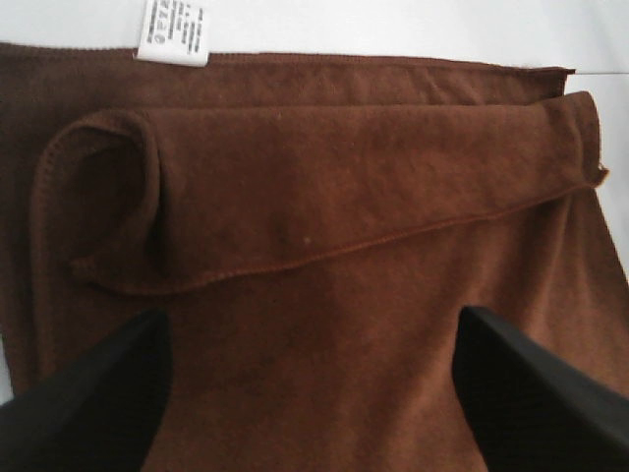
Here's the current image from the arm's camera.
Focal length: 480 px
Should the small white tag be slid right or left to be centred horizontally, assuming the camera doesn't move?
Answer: right
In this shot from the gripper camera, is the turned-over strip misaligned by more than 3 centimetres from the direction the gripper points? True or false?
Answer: False
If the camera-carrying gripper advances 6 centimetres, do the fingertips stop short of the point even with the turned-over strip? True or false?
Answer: True
